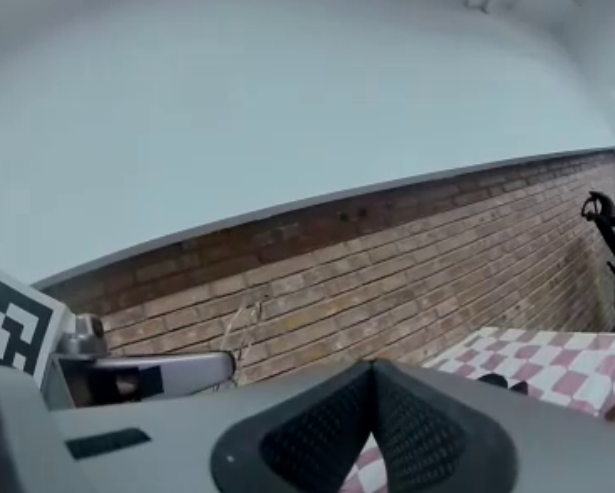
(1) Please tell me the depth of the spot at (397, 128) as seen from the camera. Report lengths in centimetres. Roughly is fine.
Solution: 87
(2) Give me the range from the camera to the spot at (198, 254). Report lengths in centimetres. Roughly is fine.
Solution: 86
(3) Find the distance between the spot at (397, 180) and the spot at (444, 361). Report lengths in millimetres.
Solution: 674
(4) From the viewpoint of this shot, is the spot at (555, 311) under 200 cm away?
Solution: yes
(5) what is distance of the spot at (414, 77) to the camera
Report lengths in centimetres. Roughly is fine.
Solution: 94
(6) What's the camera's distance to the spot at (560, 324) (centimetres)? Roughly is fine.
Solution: 89
